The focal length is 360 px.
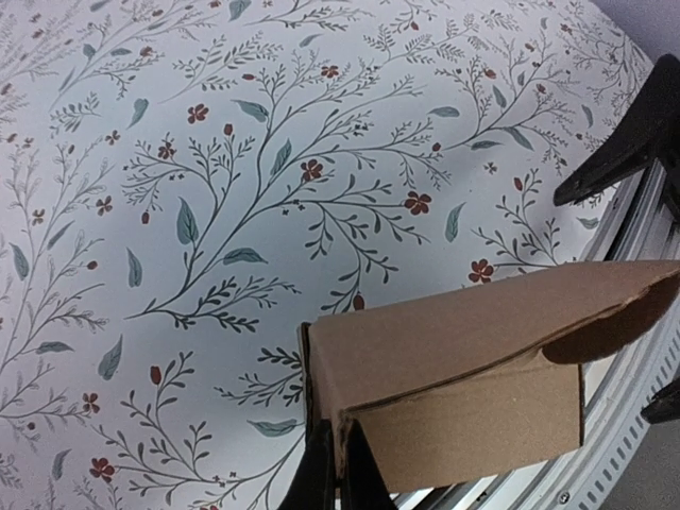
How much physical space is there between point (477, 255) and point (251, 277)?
148 millimetres

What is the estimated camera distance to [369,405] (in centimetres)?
6.4

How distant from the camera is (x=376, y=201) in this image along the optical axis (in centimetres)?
23.4

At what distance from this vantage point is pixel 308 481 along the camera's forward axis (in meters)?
0.063

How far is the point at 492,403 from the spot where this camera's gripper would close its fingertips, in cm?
5.6

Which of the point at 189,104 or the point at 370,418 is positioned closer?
the point at 370,418

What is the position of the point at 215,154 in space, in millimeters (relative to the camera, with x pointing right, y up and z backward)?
(-82, 64, -230)

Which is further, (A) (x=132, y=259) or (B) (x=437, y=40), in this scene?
(B) (x=437, y=40)

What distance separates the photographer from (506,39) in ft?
0.958

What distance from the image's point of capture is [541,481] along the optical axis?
196mm

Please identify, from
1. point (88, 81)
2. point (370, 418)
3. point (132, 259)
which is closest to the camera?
point (370, 418)

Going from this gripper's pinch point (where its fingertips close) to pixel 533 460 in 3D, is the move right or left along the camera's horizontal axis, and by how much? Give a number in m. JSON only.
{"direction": "right", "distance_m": 0.074}

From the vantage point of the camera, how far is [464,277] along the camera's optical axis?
228 millimetres

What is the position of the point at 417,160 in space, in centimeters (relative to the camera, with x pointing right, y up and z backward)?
(5.6, 6.2, -24.4)

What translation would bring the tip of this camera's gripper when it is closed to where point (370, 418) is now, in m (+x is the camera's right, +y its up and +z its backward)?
(0.010, 0.000, -0.013)

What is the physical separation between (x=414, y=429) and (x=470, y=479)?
0.102ft

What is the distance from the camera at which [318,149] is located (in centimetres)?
23.9

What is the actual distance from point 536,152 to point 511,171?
36 mm

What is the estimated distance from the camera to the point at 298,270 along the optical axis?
0.218 metres

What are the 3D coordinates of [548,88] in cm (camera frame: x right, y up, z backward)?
(20.2, 15.4, -28.2)

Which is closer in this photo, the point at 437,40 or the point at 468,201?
the point at 468,201

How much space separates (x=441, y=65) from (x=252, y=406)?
29.3cm

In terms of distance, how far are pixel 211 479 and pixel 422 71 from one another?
0.297m

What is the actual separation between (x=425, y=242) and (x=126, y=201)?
0.202 meters

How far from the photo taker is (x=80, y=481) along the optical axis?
16.6 cm

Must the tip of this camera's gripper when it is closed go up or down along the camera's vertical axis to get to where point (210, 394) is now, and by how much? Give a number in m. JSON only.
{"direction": "down", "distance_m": 0.033}

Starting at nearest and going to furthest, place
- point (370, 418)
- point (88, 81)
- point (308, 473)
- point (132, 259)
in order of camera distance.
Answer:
point (308, 473) < point (370, 418) < point (132, 259) < point (88, 81)
